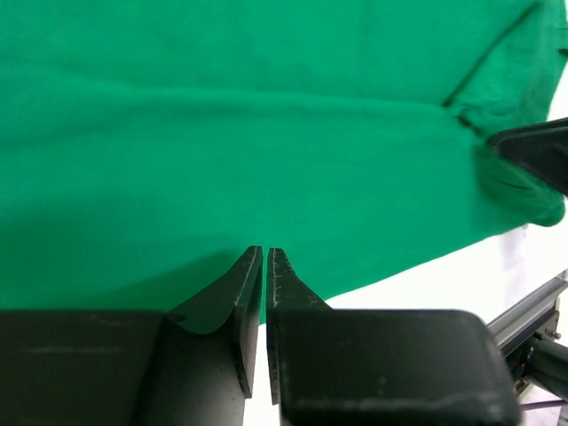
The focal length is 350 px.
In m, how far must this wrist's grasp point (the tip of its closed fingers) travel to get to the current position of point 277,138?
0.06

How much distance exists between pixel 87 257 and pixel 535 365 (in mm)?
531

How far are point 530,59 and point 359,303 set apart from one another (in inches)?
10.26

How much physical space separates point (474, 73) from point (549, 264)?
34.5 centimetres

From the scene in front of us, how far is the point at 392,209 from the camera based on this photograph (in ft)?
0.79

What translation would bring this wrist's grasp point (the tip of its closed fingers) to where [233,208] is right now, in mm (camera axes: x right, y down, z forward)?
(-16, -21, 21)

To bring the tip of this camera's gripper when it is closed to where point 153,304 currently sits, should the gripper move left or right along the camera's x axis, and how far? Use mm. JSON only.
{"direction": "left", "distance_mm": 50}

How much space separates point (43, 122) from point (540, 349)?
1.850 feet

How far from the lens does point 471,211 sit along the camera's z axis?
30.5cm

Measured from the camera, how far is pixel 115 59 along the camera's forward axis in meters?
0.13

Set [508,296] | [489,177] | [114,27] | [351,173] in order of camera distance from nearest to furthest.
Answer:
[114,27] → [351,173] → [489,177] → [508,296]

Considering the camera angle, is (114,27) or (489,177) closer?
(114,27)

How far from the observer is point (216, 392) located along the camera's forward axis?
0.06 m

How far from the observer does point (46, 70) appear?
0.12 m

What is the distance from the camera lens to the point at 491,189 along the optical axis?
0.32 meters

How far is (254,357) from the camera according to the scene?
4.55 inches

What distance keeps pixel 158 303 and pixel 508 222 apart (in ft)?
1.13

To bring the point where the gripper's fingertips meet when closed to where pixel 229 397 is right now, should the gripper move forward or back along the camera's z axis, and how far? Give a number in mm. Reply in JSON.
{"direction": "back", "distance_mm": 79}

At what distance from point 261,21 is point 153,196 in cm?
9.3

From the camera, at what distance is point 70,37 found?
0.12m

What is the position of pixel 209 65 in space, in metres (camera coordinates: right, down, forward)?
(-0.029, -0.065, 0.149)

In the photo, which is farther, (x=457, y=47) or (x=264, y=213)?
(x=457, y=47)

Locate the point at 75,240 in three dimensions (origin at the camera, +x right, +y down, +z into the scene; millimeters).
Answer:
(-77, 9, 132)

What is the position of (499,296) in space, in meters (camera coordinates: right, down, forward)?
(0.250, 0.091, 0.389)

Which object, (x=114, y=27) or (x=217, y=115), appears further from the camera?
(x=217, y=115)

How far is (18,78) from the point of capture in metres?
0.11

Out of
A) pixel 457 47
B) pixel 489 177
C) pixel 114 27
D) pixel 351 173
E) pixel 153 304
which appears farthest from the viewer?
pixel 489 177
